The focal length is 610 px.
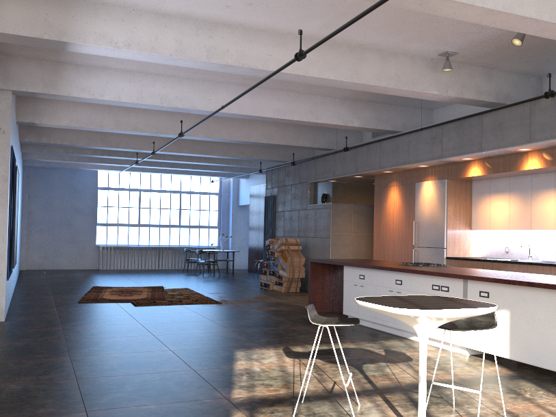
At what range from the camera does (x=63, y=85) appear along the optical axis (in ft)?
31.5

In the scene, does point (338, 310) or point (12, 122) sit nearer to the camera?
point (12, 122)

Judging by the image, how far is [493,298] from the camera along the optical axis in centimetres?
654

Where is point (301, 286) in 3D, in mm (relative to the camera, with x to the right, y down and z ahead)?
(597, 1996, 15375)

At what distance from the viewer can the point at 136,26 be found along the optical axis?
7.17 meters

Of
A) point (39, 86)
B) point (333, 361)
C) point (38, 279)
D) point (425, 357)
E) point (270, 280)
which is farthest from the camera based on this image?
point (38, 279)

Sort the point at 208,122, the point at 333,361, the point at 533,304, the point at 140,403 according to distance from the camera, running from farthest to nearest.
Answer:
the point at 208,122 > the point at 333,361 > the point at 533,304 > the point at 140,403

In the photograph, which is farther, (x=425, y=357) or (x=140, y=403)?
(x=140, y=403)

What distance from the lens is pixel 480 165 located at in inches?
391

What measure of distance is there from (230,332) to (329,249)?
583 cm

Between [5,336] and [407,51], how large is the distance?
6.56m

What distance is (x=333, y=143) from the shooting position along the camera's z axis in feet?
47.7

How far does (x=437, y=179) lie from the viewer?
36.2 ft

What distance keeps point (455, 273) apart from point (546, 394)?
6.61 ft

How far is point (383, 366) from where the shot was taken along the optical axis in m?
6.34

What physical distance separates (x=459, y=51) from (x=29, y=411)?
681 centimetres

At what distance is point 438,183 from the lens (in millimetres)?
10913

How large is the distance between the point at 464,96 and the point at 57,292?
9753 millimetres

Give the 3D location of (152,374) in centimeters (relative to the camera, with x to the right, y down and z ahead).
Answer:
(-121, 161, 589)

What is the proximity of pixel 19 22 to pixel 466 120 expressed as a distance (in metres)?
6.48

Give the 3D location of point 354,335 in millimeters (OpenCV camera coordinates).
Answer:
(1069, 1769, 8357)

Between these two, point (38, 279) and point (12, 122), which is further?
point (38, 279)

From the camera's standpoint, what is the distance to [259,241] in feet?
70.1
